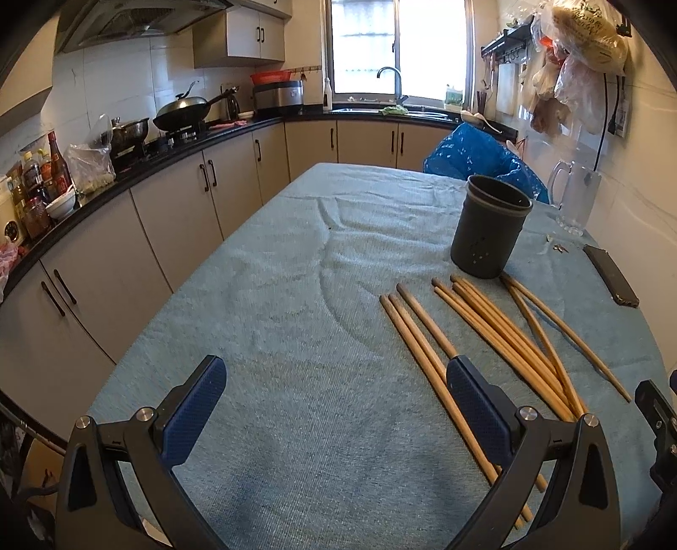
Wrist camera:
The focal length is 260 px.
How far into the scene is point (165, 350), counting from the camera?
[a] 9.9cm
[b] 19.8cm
b
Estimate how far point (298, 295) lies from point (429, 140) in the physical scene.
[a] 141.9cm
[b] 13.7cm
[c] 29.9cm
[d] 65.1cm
a
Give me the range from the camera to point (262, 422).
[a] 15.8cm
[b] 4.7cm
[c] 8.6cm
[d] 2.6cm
a
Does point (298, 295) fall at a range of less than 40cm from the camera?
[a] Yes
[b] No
a
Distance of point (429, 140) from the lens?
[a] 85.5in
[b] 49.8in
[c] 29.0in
b
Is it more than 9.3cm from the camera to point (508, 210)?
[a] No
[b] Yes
b
